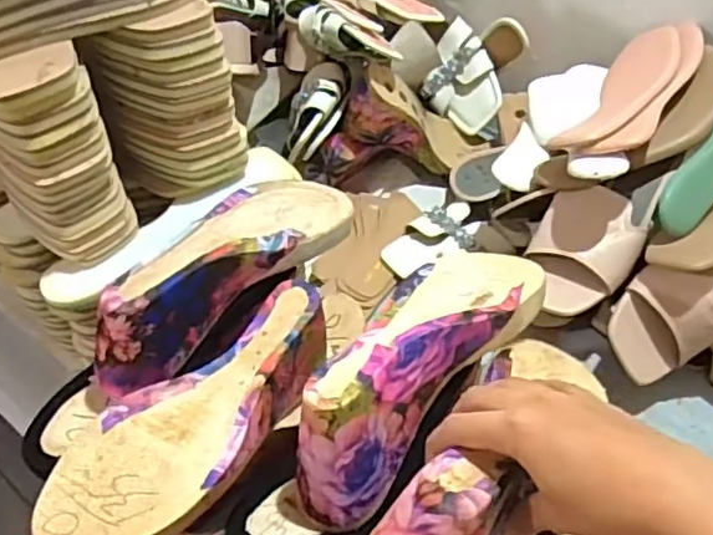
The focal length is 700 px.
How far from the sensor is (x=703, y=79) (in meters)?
0.691

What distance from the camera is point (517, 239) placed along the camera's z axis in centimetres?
78.9

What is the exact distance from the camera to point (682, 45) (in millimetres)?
717

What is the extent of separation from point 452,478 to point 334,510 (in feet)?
0.366

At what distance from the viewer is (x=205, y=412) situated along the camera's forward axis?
1.364 ft

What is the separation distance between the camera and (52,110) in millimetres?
490

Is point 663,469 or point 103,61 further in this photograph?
point 103,61

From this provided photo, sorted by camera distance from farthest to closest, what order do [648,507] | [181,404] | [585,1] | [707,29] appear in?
[585,1] → [707,29] → [181,404] → [648,507]

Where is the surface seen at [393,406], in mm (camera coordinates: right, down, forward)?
(23, 87, 439)

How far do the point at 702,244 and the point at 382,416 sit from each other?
1.232 feet

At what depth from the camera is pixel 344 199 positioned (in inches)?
22.37

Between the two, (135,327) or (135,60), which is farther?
(135,60)

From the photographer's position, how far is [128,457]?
0.392 meters

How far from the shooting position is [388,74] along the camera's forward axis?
2.640 ft

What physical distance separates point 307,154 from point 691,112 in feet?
1.326

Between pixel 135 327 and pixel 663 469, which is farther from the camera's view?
pixel 135 327

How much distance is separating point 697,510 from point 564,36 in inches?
27.53

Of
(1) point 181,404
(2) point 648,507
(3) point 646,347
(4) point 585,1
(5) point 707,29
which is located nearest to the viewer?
(2) point 648,507

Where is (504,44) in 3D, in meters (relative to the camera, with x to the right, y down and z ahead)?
(0.188, -0.284, 0.880)

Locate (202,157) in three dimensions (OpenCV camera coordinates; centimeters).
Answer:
(-13.5, -9.6, 60.8)

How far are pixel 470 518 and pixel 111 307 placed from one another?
273 mm

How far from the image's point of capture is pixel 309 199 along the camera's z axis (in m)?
0.555

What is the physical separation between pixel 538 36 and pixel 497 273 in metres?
0.493
